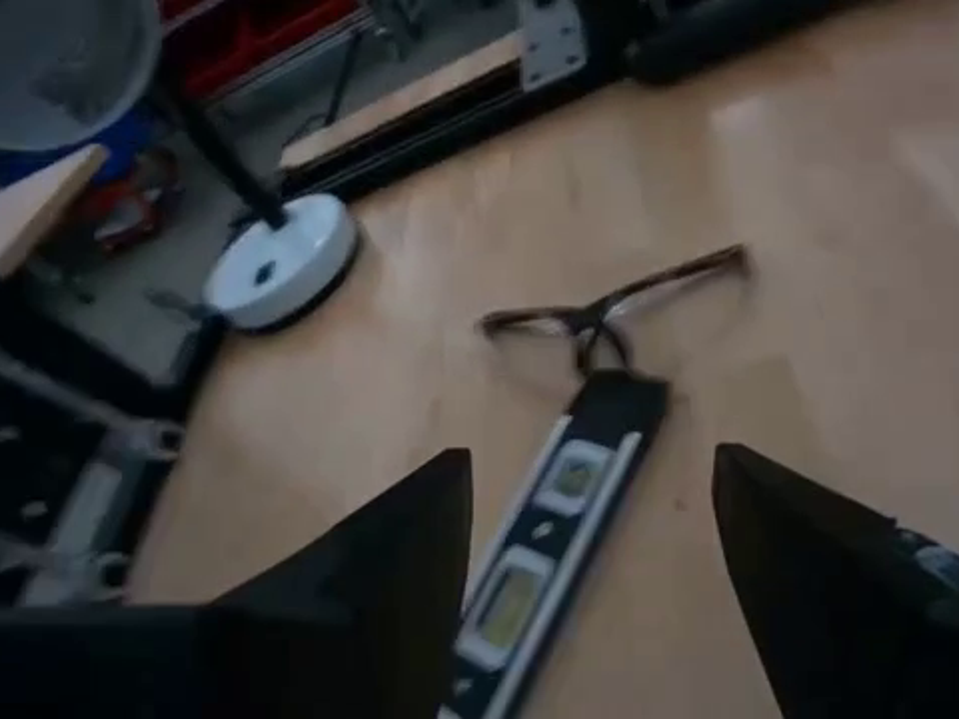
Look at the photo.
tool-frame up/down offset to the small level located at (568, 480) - 0.08 m down
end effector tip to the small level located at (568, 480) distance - 0.17 m
